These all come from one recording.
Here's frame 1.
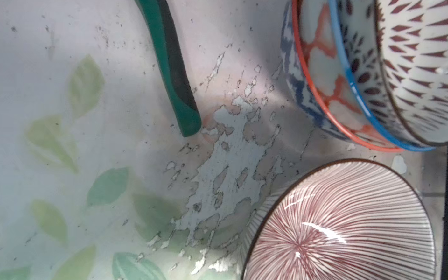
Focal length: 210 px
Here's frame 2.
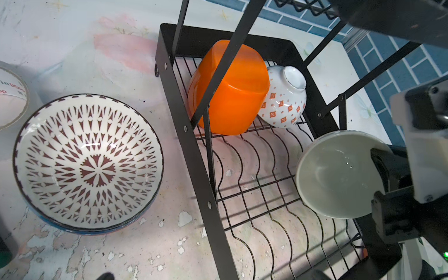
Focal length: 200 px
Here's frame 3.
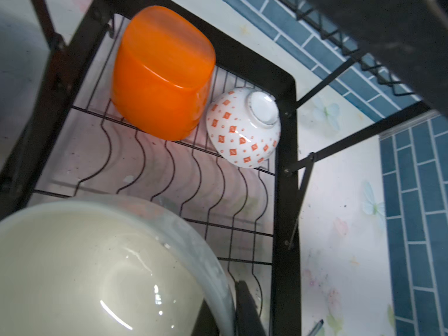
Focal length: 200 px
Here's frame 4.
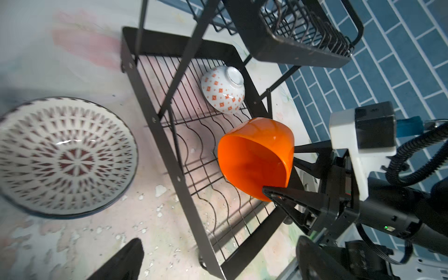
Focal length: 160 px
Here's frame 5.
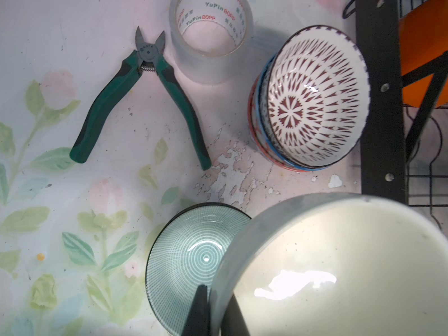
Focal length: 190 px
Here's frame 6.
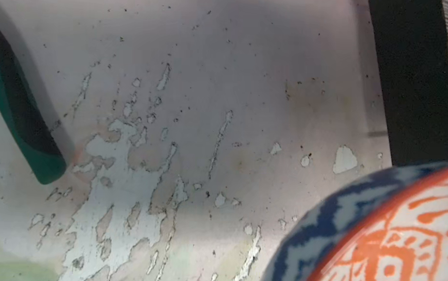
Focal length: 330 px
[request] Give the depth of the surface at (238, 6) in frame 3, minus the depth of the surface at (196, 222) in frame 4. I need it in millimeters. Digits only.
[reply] 228
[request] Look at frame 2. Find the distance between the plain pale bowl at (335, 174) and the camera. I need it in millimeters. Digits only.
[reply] 304
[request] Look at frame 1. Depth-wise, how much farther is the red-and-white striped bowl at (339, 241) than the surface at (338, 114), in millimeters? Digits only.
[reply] 45
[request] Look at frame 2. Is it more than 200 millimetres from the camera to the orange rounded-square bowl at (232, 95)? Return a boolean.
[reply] True
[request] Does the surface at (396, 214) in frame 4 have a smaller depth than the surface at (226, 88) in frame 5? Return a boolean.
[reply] True
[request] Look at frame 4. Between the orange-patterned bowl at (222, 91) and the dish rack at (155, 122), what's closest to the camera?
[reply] dish rack
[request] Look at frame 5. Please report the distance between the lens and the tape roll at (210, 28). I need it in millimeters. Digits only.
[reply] 267
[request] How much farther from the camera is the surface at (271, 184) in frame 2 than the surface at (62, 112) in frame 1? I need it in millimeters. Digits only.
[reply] 214
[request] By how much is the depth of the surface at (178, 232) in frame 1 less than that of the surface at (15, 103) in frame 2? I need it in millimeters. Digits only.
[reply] 99
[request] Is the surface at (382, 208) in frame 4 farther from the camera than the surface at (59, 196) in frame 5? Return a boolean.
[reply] False
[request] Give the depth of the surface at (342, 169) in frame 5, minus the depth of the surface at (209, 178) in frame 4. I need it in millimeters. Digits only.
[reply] -57
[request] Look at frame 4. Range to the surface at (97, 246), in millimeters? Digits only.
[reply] 212
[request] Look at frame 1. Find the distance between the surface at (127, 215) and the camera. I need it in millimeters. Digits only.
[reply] 128
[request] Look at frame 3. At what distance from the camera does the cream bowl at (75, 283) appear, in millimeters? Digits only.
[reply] 106
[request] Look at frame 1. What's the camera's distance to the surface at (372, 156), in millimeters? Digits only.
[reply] 172
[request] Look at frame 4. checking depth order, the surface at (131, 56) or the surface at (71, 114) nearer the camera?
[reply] surface at (71, 114)
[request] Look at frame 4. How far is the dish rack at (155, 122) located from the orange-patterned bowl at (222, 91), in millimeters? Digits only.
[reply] 172
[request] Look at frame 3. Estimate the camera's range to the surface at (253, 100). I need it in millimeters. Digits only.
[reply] 259
